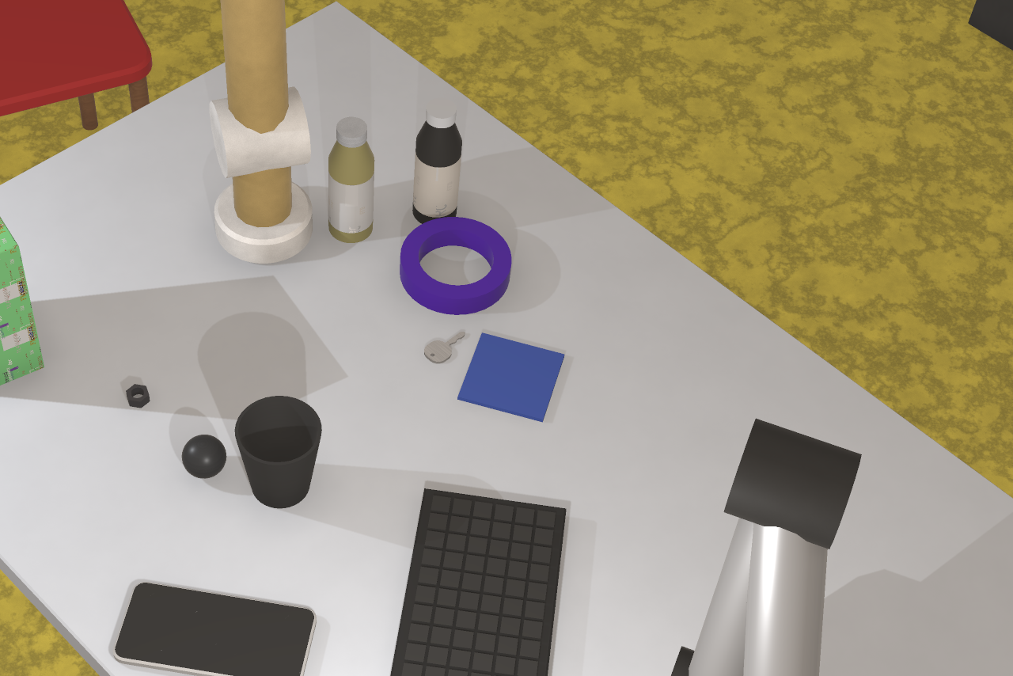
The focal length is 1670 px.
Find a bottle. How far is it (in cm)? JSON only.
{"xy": [350, 183], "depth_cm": 165.2}
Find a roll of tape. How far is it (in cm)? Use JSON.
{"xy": [449, 294], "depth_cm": 165.2}
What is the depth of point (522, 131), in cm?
312.9
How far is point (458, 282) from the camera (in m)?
1.696
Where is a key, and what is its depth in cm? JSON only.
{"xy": [441, 349], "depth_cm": 163.3}
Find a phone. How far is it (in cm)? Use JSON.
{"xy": [213, 633], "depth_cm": 140.8}
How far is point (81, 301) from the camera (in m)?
1.640
